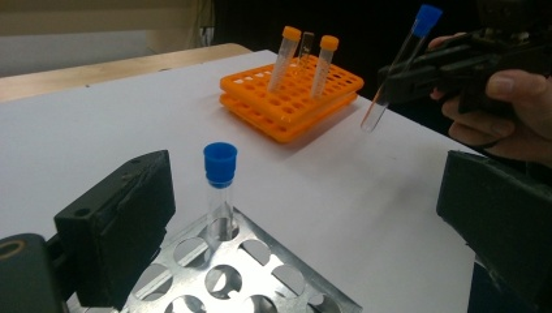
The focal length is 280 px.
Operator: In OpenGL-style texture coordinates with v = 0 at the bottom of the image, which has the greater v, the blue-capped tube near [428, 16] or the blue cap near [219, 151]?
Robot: the blue-capped tube
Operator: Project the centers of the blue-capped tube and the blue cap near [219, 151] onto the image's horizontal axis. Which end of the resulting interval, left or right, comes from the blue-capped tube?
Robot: right
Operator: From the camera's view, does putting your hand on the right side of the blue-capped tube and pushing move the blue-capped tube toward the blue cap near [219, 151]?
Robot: yes
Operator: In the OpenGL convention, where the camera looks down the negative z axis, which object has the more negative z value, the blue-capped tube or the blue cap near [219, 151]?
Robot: the blue-capped tube
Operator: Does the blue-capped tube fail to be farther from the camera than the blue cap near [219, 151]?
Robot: no
